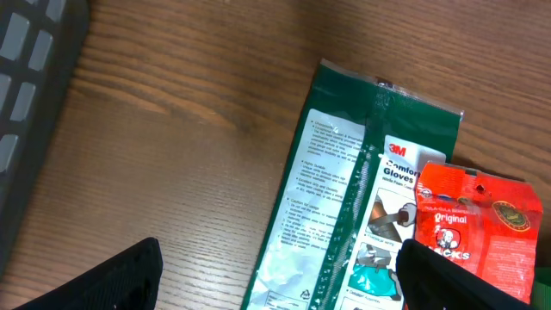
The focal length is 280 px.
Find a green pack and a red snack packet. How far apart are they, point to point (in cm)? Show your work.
Green pack: at (374, 132), depth ≈ 24.4 cm
Red snack packet: at (479, 207), depth ≈ 22.7 cm
Offset in the image plane ≈ 10.3 cm
Depth offset = 24.4 - 22.7 = 1.7 cm
Total distance = √(offset in the image plane² + depth offset²) = √(10.3² + 1.7²) = 10.4 cm
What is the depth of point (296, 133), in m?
0.24
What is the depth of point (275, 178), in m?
0.25
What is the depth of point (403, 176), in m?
0.24
